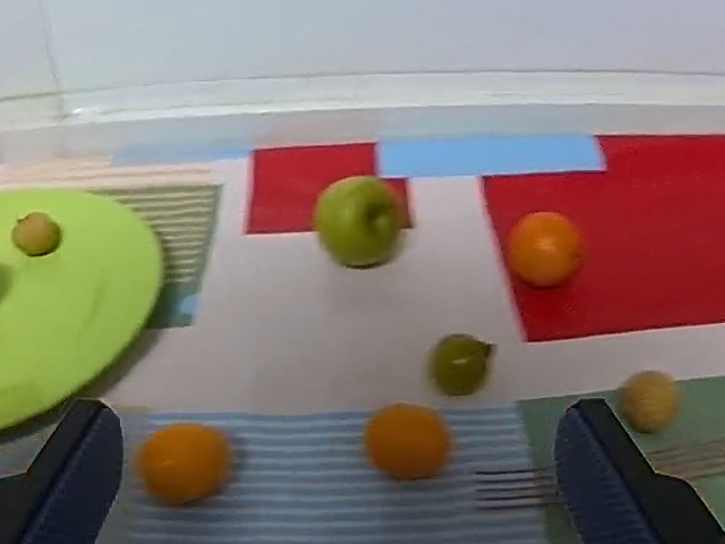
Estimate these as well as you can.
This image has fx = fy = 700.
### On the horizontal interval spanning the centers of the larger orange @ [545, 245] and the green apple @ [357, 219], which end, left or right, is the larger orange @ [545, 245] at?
right

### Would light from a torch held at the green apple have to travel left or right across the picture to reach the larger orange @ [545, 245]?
right

